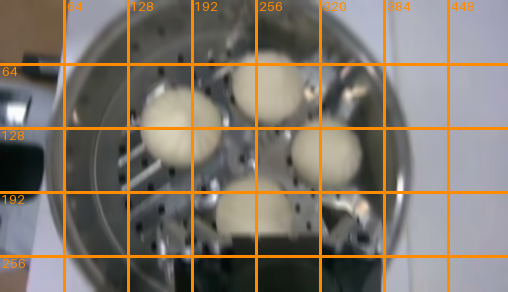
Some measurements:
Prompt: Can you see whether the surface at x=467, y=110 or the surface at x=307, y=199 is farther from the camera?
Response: the surface at x=467, y=110

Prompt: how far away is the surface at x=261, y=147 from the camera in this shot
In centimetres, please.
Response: 28.3 centimetres

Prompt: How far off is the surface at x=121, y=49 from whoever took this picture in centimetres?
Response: 22.2 centimetres

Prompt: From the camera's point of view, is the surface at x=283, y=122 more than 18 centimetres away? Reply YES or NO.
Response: YES

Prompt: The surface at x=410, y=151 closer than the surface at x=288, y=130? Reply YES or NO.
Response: YES

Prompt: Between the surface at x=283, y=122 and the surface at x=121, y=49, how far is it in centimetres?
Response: 17.2 centimetres

